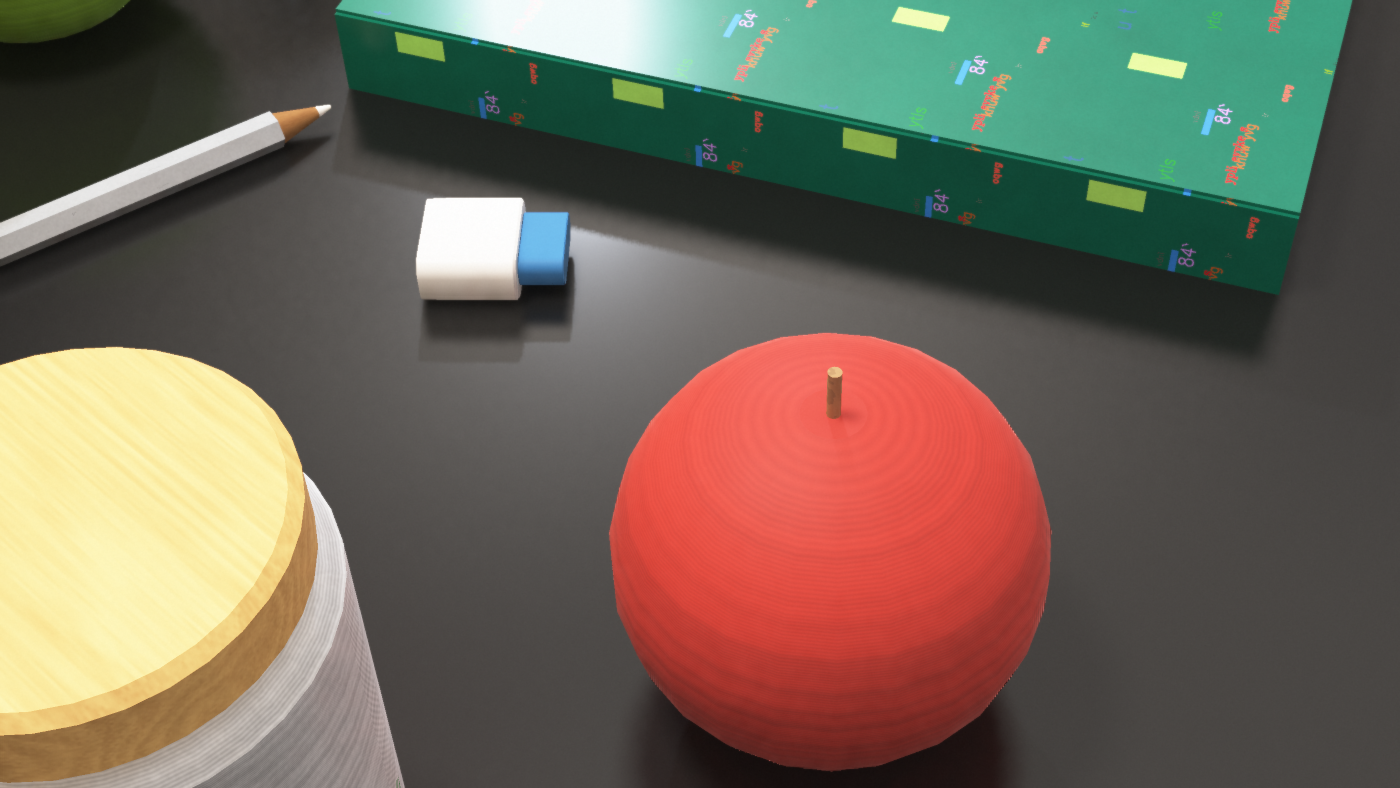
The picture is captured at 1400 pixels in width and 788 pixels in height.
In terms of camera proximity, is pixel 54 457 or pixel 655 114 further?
pixel 655 114

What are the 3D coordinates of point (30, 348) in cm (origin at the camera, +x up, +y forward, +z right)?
(1.0, 45.8, -15.3)

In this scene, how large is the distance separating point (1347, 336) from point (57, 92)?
0.328 m

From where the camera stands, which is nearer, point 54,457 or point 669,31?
point 54,457

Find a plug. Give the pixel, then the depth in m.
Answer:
(489, 249), 0.457 m

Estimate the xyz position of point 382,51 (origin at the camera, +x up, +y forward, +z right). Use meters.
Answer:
(0.087, 0.505, -0.080)

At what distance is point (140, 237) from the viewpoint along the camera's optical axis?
0.482 m

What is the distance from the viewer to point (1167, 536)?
412 mm

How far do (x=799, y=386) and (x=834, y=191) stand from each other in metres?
0.150

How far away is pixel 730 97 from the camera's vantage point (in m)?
0.475

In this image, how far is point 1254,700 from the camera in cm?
38.4

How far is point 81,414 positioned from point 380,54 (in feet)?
0.777

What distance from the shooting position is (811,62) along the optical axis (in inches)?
18.98

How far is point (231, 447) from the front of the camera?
282 mm

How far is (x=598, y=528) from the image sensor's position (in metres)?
0.417

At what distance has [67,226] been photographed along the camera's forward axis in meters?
0.477

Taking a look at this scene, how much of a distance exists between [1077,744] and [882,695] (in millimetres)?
64

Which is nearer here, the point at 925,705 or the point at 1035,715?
the point at 925,705
